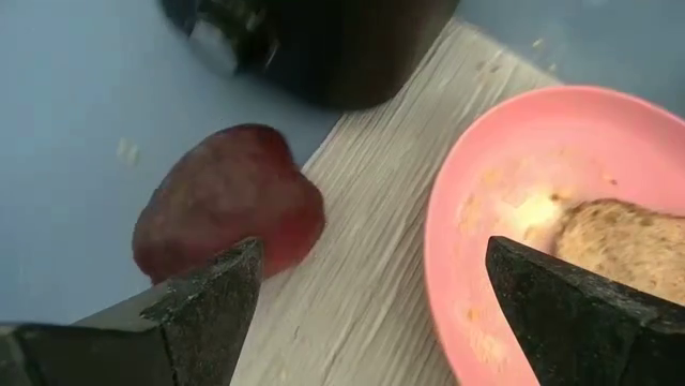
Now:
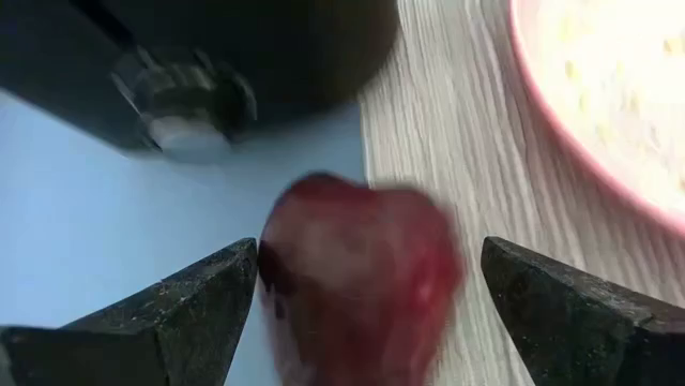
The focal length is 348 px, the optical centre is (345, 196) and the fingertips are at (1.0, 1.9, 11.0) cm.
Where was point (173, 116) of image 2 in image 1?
[217, 28]
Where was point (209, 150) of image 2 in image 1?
[219, 65]
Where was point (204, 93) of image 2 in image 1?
[243, 29]
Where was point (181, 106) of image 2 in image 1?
[226, 26]
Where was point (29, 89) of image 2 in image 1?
out of view
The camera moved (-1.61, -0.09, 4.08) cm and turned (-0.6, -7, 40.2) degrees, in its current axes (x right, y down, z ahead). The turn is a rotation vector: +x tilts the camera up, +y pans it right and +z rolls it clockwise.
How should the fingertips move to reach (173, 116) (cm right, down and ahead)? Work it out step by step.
Same point in image 1: (217, 28)
Lens distortion: small
Corrected for the turn = (217, 28) rotated by (0.6, 7, -40.2) degrees = (186, 135)
Parallax in y = 135 - 116 = 19 px
Pixels from centre = 135 - 196 = -61 px
Depth = (focal length * move down - pixels from centre * move ahead) / parallax = (348 * (-0.09) - (-61) * 4.08) / 19 = (-31.32 - (-248.88)) / 19 = 217.56 / 19 = 11.5 cm
Right of the camera = (x - centre x) * depth / focal length = (173 - 345) * 11.5 / 348 = -5.7 cm
Down from the camera = (y - centre y) * depth / focal length = (116 - 196) * 11.5 / 348 = -2.6 cm
From the fingertips = (right, down, depth) - fingertips = (-5.7, -2.6, 11.5) - (1.0, 1.9, 11.0) = (-6.7, -4.5, 0.5) cm
Between the fingers? no
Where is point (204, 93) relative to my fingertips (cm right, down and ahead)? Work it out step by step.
Same point in image 1: (243, 29)
Lens distortion: small
Corrected for the turn = (243, 29) rotated by (0.6, 7, -40.2) degrees = (204, 120)
Parallax in y = 120 - 93 = 27 px
Pixels from centre = 120 - 196 = -76 px
Depth = (focal length * move down - pixels from centre * move ahead) / parallax = (348 * (-0.09) - (-76) * 4.08) / 27 = (-31.32 - (-310.08)) / 27 = 278.76 / 27 = 10.3 cm
Right of the camera = (x - centre x) * depth / focal length = (204 - 345) * 10.3 / 348 = -4.2 cm
Down from the camera = (y - centre y) * depth / focal length = (93 - 196) * 10.3 / 348 = -3.0 cm
From the fingertips = (right, down, depth) - fingertips = (-4.2, -3.0, 10.3) - (1.0, 1.9, 11.0) = (-5.2, -4.9, -0.7) cm
Between the fingers? no
